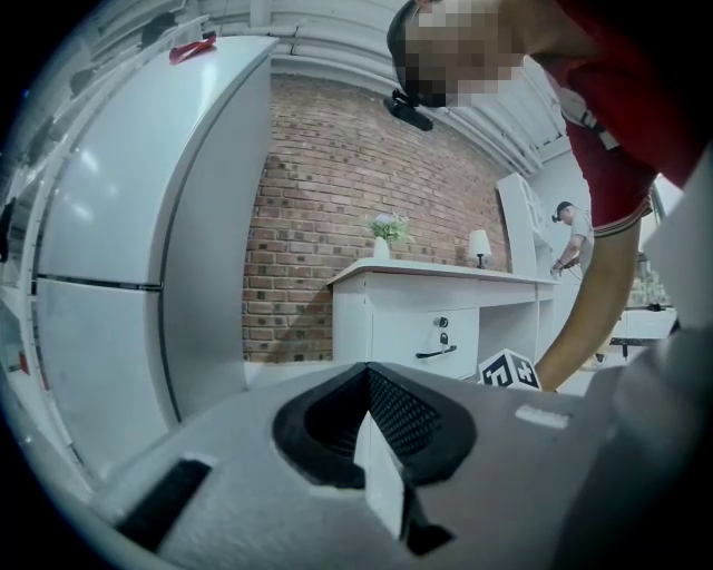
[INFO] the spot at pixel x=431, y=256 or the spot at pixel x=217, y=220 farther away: spot at pixel x=431, y=256
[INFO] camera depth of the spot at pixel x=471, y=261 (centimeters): 118.9
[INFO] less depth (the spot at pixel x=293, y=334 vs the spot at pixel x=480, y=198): spot at pixel x=293, y=334
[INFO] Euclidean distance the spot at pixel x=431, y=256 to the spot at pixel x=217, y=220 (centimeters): 110.6
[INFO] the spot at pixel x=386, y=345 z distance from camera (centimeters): 30.9
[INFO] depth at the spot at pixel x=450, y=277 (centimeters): 36.8
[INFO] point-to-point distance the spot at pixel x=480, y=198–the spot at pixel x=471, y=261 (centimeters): 72.1
